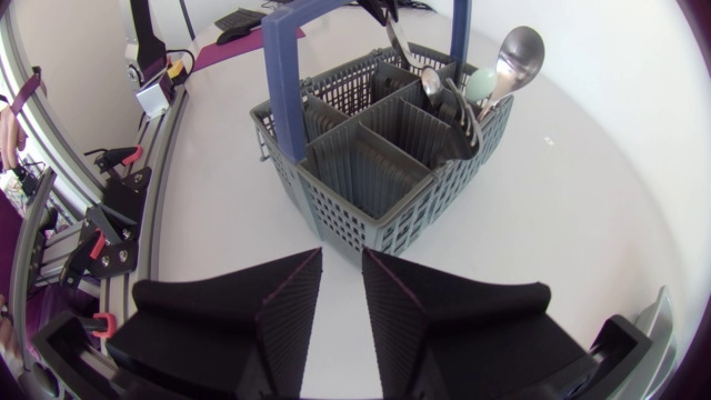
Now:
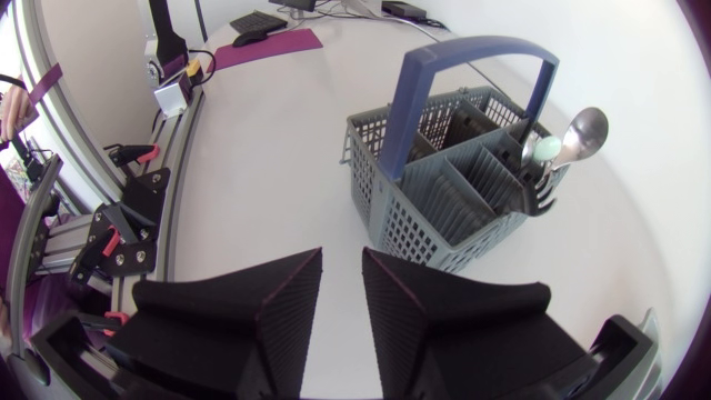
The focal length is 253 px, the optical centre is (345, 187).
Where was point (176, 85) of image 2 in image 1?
[156, 85]
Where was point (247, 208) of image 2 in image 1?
[226, 201]
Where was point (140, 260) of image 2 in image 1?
[123, 260]
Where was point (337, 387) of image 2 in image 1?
[321, 385]
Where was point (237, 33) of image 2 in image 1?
[220, 32]
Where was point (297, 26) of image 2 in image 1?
hidden
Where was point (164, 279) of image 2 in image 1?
[149, 278]
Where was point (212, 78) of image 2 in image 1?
[194, 76]
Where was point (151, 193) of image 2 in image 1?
[133, 193]
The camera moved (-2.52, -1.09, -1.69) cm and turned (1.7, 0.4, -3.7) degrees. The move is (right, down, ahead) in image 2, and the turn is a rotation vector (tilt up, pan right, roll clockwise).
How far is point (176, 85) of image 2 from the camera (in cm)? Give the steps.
Match in image 1: (156, 85)
Lens distortion: too large to triangulate
Depth ~ 36.4 cm
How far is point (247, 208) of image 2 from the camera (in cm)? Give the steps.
Match in image 1: (226, 201)
Lens distortion: too large to triangulate
Depth ~ 30.9 cm
